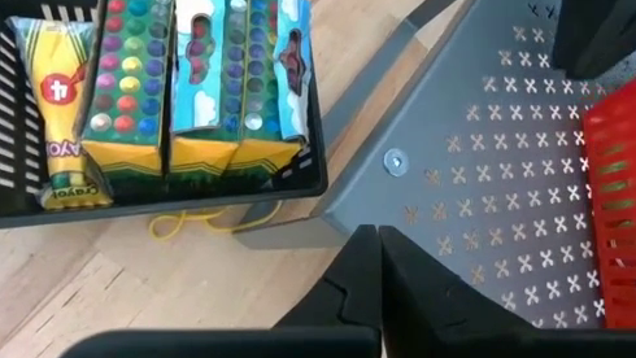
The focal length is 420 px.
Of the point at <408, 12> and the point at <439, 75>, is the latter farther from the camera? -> No
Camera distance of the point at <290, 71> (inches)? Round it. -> 7 inches
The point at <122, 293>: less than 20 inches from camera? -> Yes
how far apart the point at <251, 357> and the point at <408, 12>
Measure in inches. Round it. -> 14 inches
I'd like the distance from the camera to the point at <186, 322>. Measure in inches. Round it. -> 10 inches
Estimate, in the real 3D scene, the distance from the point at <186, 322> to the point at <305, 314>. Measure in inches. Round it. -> 8 inches
